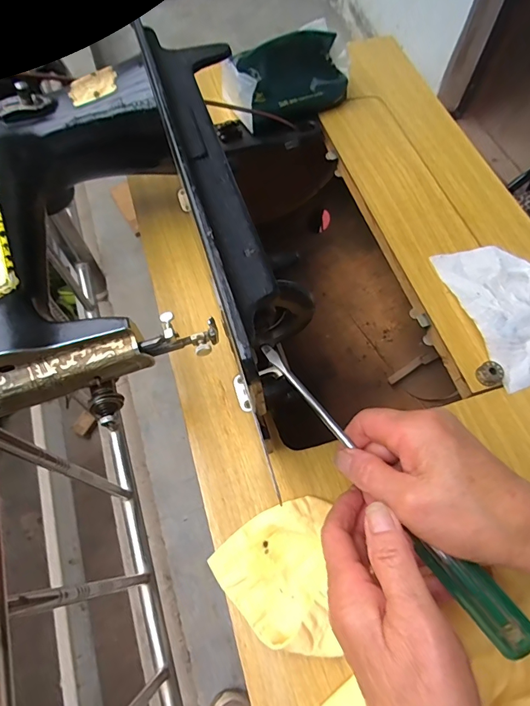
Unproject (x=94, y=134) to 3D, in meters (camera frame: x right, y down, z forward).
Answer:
(-0.143, -0.183, 0.349)

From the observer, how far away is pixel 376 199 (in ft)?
1.583

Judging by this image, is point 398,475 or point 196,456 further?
point 196,456

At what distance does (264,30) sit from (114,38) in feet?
2.101

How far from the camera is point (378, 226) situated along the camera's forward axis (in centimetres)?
47.2

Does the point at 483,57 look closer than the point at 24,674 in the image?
No

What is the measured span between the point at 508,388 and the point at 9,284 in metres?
0.423

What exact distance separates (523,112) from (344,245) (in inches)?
44.52

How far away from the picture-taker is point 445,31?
1382 millimetres

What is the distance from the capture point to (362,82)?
0.580 metres

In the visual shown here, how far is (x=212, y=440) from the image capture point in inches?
14.02

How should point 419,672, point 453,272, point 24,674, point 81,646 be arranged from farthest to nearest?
point 81,646 → point 24,674 → point 453,272 → point 419,672

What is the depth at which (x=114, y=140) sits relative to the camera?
0.356 m

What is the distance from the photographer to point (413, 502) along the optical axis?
226 mm

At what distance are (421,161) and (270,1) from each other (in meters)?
1.755

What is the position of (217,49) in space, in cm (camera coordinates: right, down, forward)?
(-3.7, -23.6, 32.3)

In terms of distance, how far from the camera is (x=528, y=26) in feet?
3.987

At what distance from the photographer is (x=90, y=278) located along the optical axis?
1.050m

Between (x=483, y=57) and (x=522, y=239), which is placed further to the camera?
(x=483, y=57)

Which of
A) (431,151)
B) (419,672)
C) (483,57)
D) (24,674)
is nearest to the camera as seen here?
(419,672)

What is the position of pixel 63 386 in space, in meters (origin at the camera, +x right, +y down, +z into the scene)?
(-0.140, 0.023, 0.288)

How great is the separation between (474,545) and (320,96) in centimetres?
53.7

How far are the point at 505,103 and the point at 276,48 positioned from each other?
1.257m
